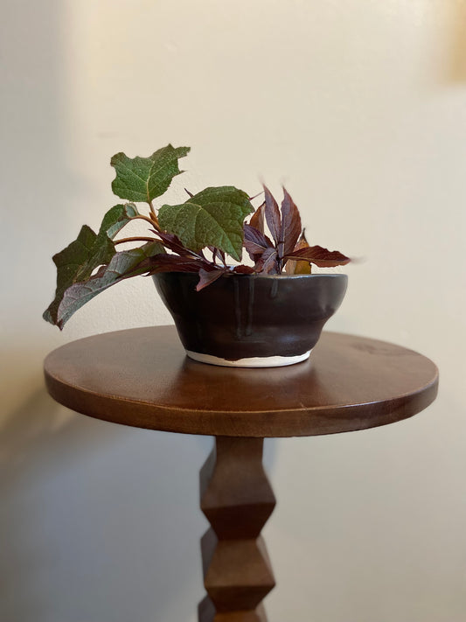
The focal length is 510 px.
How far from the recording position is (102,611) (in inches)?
40.3

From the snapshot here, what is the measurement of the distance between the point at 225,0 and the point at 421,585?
1.22m

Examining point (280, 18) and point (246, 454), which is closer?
point (246, 454)

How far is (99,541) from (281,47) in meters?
1.00

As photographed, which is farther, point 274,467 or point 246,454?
point 274,467

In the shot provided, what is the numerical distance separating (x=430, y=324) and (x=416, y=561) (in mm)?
504

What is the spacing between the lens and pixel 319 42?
3.08ft

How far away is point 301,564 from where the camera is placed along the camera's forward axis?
1.07 m

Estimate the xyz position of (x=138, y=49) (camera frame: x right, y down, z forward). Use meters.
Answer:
(-0.17, -0.46, 0.90)

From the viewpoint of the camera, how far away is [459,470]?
3.47 feet

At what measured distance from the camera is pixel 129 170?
21.4 inches

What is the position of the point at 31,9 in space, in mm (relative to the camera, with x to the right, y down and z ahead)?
(-345, -517, 876)

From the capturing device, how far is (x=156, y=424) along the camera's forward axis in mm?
430

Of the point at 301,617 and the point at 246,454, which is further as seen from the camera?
the point at 301,617

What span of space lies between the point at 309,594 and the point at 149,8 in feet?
3.88

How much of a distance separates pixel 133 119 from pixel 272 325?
0.56 meters

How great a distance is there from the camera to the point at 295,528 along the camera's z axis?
1.05 m

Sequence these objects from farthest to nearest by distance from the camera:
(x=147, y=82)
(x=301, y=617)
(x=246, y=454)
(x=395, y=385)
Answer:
(x=301, y=617)
(x=147, y=82)
(x=246, y=454)
(x=395, y=385)

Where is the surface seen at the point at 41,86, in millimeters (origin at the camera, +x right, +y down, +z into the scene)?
(-333, -391, 890)

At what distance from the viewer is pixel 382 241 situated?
0.98 metres

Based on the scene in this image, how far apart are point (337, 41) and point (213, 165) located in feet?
1.06

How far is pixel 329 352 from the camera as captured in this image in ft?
2.23

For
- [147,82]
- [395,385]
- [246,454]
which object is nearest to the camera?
[395,385]
